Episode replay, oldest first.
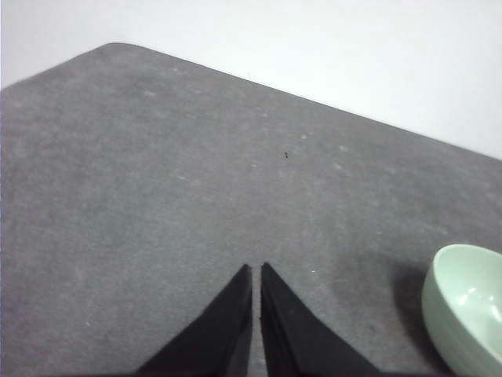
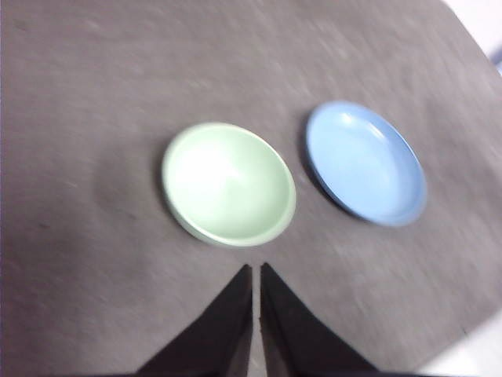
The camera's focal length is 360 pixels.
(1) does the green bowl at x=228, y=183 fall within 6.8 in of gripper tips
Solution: No.
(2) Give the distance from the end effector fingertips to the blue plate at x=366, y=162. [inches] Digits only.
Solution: 17.6
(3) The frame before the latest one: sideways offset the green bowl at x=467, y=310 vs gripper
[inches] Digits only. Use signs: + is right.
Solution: 7.0
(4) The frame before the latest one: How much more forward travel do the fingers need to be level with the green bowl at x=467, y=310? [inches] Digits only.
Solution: 5.7
